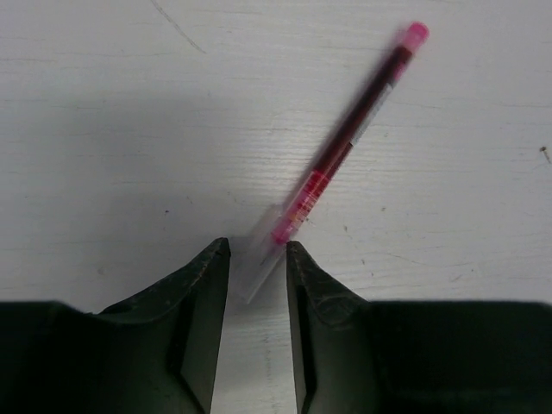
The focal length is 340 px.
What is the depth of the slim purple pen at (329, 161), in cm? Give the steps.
Actual size: about 14.6 cm
Edges: (235, 293), (426, 28)
Size in pixels = sqrt((426 - 235)^2 + (293 - 28)^2) = 327 px
Depth = focal length * actual size / size in pixels = 340 * 14.6 / 327 = 15.2 cm
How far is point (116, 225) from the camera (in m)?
0.143
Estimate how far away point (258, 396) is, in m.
0.164
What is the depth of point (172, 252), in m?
0.148
